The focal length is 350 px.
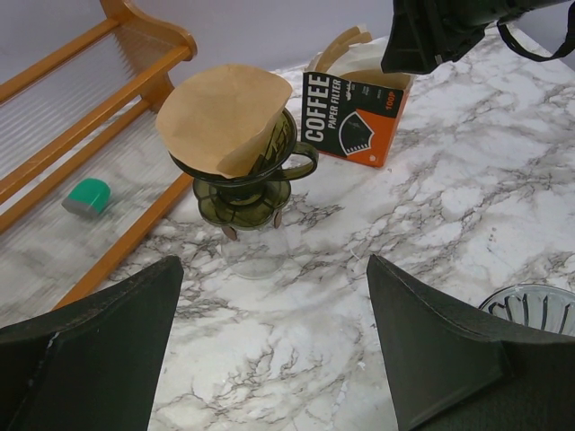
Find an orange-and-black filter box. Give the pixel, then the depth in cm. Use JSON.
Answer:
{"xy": [355, 118], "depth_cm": 48.8}

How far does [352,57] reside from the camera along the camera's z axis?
43.5 centimetres

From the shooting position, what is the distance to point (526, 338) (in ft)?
0.21

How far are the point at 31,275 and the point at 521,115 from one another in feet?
2.60

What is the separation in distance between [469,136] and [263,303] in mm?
435

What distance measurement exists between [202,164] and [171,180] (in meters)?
0.31

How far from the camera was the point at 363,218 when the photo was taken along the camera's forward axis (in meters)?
0.49

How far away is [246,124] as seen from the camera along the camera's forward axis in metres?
0.28

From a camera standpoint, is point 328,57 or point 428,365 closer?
point 428,365

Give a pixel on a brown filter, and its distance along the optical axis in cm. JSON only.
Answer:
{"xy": [220, 111], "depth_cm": 28.3}

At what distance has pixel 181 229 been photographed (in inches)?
19.07

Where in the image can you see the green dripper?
(243, 184)

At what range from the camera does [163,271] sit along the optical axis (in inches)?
5.04

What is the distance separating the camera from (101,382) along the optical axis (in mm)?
86

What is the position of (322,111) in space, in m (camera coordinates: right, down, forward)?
(0.045, -0.153, 0.499)

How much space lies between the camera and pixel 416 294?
0.326 ft

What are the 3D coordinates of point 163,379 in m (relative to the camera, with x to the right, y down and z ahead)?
(-0.139, 0.174, 0.381)

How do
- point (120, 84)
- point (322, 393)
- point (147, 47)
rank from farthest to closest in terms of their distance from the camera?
point (120, 84) → point (147, 47) → point (322, 393)

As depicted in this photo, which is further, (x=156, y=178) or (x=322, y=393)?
(x=156, y=178)

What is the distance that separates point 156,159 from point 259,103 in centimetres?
32.9
